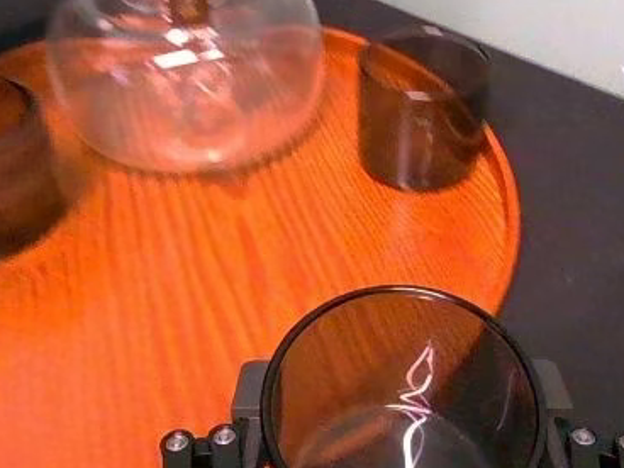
I want to know how far the surface at (214, 177) is from the camera. (Unit: cm) Use a full sentence.
=> The z-distance from the camera to the surface at (214, 177) is 34.9 cm.
Depth of the surface at (501, 16) from the viewer, in cm? Use a full sentence.
=> From where the picture was taken, the surface at (501, 16) is about 44.8 cm away.
How far back from the lens is the surface at (256, 241), in cm? Use a full sentence.
=> The picture puts the surface at (256, 241) at a depth of 31.2 cm.
What depth does the camera see the surface at (504, 160) at, in cm? Use a full sentence.
=> The picture puts the surface at (504, 160) at a depth of 32.4 cm.
How far into the scene is the surface at (507, 311), counting from the camera, in cm? Use a full sentence.
=> The estimated depth of the surface at (507, 311) from the camera is 28.1 cm.
At what distance from the camera does the surface at (68, 180) appear, in cm? Use a full sentence.
=> The surface at (68, 180) sits 35.1 cm from the camera.
